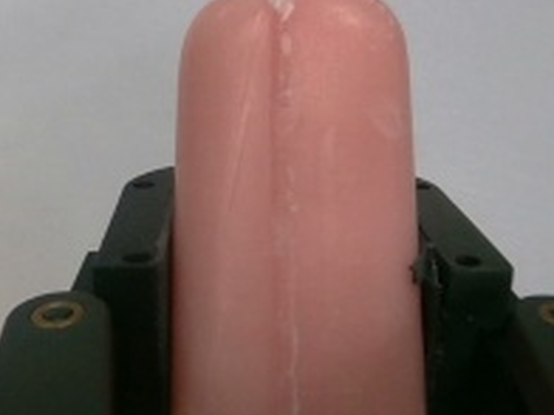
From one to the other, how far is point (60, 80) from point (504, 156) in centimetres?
16.0

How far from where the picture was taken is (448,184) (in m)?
0.221

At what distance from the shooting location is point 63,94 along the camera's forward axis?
0.686ft

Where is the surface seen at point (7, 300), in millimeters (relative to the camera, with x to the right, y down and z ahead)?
(-83, 29, 182)

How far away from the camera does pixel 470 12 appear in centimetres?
24.8

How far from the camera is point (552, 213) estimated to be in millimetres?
224

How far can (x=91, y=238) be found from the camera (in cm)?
19.3

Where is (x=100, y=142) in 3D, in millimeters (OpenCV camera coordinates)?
(-60, -22, 205)

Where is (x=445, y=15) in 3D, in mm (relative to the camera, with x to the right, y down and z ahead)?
(65, -74, 246)

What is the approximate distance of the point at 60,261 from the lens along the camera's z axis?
0.189 m

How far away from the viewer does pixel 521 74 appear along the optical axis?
0.241 m

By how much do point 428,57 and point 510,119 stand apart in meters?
0.038

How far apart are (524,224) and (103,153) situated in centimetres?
14.8

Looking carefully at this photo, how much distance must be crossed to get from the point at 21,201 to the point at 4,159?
16 millimetres

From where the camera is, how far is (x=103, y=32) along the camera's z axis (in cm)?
22.1

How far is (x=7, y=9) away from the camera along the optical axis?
0.217 metres
